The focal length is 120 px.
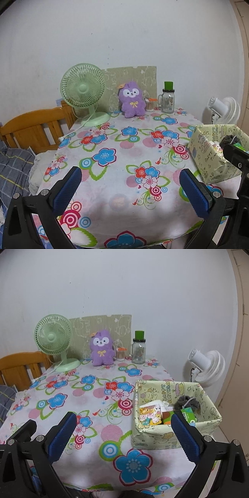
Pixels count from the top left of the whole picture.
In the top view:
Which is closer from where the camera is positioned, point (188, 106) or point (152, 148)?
point (152, 148)

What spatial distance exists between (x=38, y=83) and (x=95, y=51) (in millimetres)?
447

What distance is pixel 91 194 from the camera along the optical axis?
24.7 centimetres

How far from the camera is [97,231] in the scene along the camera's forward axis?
0.160m

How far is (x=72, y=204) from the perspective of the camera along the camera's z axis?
217mm

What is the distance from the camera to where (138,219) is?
0.180m

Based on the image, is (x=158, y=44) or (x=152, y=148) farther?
(x=158, y=44)

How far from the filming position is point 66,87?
0.469m

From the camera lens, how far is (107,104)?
0.753 m

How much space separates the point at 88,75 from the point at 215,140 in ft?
1.830

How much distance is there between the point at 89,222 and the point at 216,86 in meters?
1.166

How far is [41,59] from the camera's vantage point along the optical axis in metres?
0.553

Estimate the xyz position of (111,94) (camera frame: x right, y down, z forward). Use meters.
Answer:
(-0.082, -0.192, 0.730)

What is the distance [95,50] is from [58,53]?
0.250 m

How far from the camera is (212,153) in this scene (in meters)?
0.205

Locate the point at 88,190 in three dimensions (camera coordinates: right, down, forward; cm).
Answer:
(-9.6, 16.8, 25.9)

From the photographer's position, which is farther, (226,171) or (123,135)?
(123,135)
